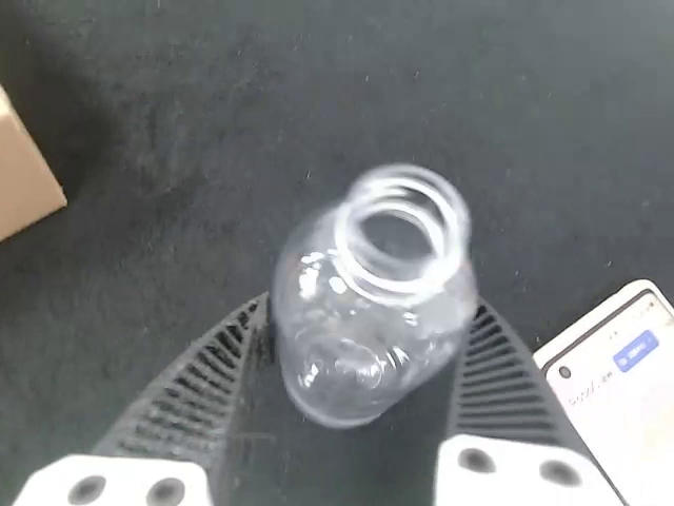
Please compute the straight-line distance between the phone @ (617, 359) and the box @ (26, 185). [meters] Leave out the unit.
0.224
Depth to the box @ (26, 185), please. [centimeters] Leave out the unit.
15.7
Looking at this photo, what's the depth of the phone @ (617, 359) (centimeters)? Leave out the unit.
18.9
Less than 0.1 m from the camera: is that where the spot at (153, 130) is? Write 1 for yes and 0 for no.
0
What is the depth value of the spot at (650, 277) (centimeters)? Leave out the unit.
21.6
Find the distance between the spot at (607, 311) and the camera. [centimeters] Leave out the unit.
20.0
